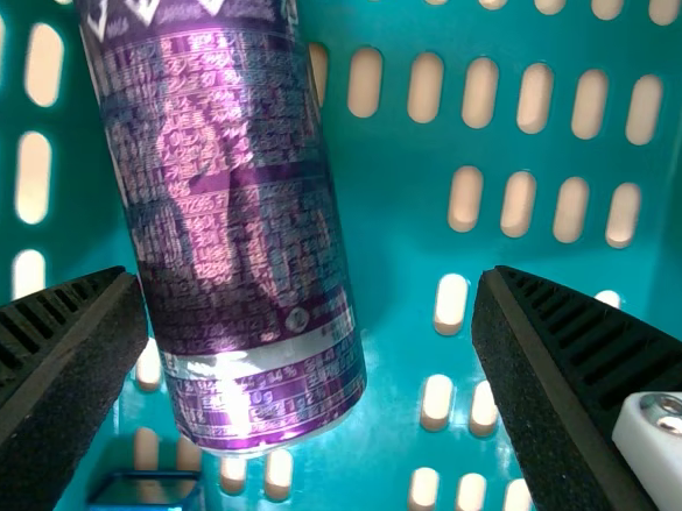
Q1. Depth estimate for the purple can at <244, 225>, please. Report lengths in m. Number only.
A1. 0.101

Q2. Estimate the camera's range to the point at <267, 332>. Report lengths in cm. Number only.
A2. 10.6

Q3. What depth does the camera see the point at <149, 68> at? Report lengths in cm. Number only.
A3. 9.6

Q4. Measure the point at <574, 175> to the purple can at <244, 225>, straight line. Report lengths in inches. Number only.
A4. 4.5

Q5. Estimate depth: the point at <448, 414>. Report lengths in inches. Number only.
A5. 6.7

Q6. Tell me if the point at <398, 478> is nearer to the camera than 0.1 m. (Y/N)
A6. N

